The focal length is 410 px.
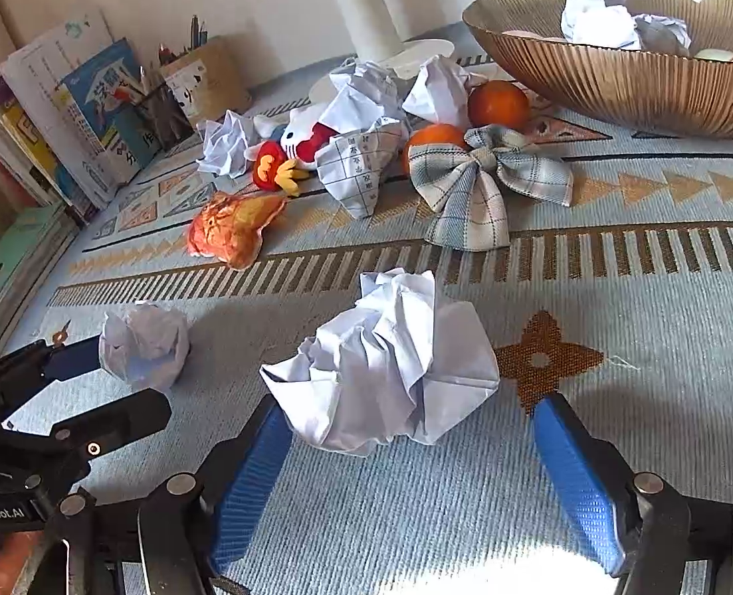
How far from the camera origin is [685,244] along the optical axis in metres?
0.135

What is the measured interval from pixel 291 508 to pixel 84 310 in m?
0.315

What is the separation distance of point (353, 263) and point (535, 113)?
0.168m

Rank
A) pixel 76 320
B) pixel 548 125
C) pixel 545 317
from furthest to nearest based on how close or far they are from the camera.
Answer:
pixel 76 320 > pixel 548 125 > pixel 545 317

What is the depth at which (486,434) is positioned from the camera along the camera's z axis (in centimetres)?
12.6

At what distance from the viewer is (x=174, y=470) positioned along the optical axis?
16.6cm

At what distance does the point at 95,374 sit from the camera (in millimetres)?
245

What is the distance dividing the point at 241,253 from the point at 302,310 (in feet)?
0.223

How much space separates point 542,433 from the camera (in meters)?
0.101

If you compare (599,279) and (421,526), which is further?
(599,279)

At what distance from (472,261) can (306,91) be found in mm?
396

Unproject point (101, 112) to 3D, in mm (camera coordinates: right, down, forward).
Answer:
(-416, -277, 485)

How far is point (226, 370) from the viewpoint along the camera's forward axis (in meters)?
0.194

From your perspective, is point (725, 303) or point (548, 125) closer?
point (725, 303)

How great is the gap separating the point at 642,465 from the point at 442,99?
0.198 meters

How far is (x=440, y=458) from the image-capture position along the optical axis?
127 millimetres

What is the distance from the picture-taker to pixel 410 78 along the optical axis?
12.35 inches

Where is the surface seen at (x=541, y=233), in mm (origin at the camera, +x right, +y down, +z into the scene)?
(79, -29, 172)

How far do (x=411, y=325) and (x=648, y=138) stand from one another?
0.200m

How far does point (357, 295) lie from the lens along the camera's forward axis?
0.191 metres

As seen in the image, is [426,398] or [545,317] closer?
[426,398]

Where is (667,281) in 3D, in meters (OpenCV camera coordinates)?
(0.118, -0.006, 0.129)

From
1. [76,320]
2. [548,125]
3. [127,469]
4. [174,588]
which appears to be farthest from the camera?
[76,320]
